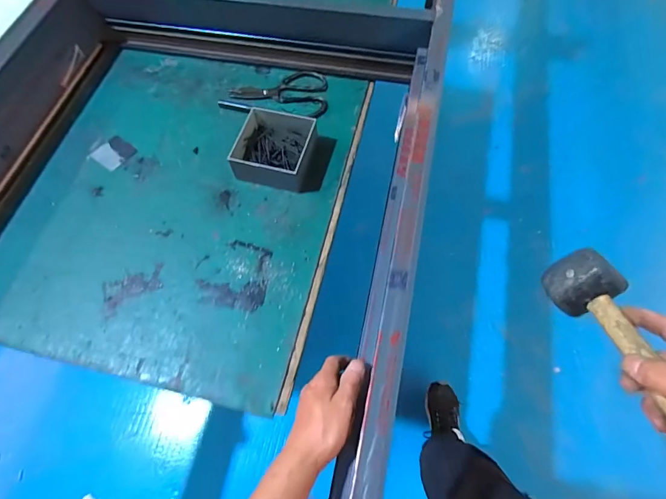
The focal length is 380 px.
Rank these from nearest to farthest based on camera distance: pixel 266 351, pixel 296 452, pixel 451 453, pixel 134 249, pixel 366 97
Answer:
pixel 296 452 → pixel 266 351 → pixel 134 249 → pixel 366 97 → pixel 451 453

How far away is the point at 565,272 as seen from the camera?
41.0 centimetres

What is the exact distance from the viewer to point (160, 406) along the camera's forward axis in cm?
121.1

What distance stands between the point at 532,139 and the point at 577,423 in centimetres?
106.2

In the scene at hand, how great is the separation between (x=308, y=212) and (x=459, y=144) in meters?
1.126

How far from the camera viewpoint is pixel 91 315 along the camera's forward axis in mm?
585

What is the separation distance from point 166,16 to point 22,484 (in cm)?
138.4

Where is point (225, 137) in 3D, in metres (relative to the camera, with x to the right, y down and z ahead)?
(-0.205, -0.214, 0.725)

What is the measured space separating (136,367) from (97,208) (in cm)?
29.9

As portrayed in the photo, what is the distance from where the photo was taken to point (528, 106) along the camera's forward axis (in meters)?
1.563

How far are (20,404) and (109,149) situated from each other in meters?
0.983

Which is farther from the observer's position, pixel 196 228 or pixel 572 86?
pixel 572 86

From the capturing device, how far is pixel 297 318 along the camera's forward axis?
57.1 cm

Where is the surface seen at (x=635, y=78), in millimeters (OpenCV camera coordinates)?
(1226, -694, 1543)

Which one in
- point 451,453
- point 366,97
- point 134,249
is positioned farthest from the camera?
point 451,453

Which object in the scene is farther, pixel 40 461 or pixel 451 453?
pixel 40 461

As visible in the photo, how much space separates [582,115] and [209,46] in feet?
5.105

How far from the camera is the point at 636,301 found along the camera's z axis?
1.347 m

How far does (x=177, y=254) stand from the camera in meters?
0.626

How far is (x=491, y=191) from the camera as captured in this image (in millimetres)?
1530

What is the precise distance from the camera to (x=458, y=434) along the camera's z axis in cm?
103.4

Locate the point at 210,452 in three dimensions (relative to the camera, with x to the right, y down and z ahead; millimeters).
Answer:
(-365, 605, 1129)

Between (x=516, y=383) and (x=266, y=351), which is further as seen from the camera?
(x=516, y=383)
